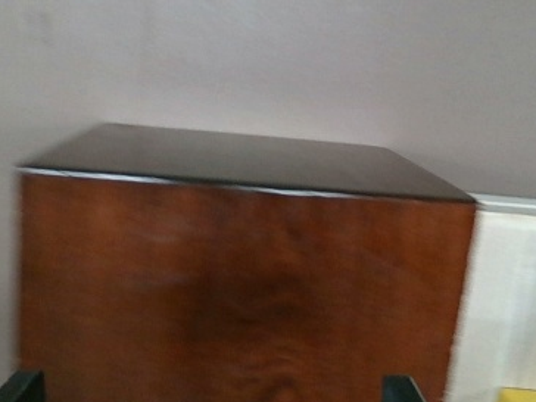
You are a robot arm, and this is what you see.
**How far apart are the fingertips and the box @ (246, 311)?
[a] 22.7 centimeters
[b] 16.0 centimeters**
b

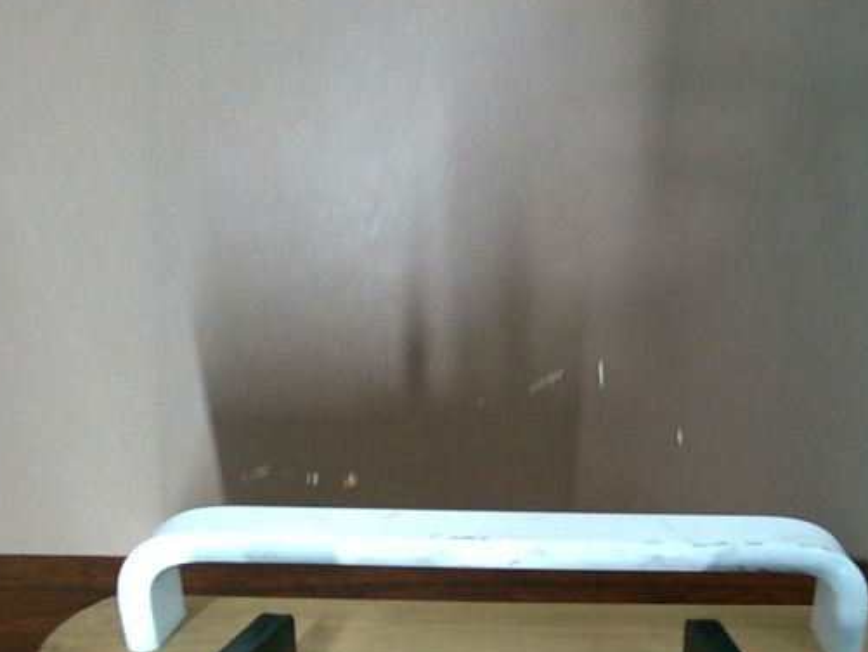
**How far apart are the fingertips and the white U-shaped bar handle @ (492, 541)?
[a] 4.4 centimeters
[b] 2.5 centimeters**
b

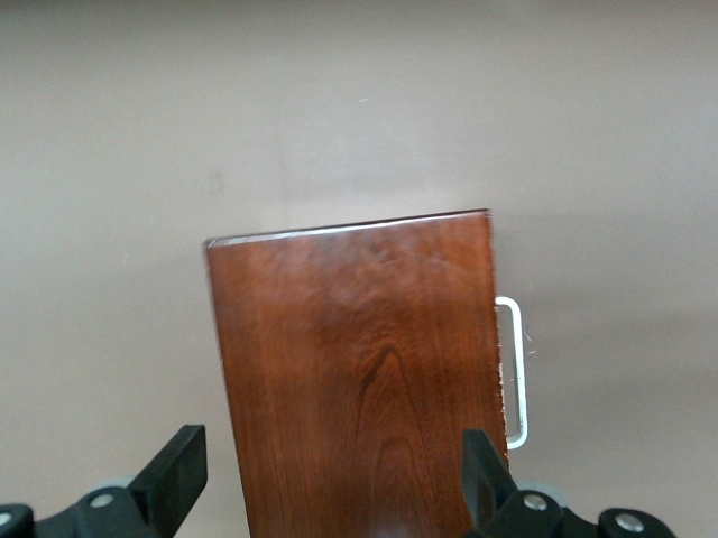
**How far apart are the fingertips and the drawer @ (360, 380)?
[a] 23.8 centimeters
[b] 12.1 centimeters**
a

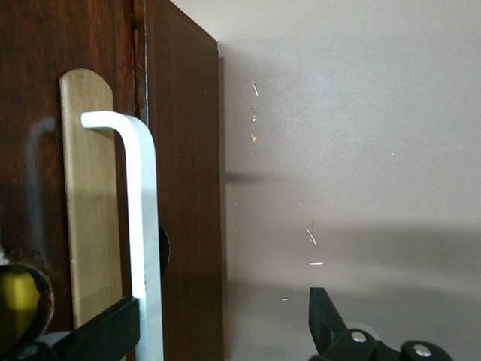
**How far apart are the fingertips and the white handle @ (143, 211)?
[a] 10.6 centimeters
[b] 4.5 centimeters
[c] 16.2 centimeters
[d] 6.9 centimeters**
d

